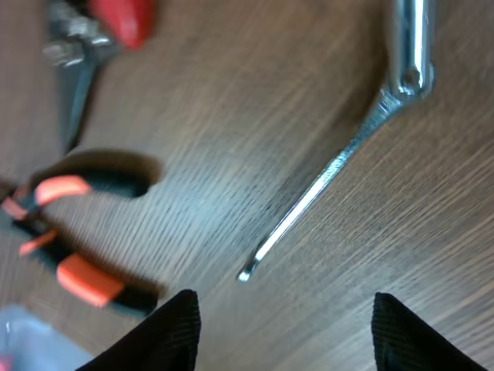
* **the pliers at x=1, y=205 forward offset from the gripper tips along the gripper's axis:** 10.7 centimeters.
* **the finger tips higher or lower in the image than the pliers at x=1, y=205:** Lower.
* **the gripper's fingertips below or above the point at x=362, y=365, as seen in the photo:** Above.
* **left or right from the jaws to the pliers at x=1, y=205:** Left.
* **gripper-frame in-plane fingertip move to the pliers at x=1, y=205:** Left 17.5 centimeters, down 2.5 centimeters.
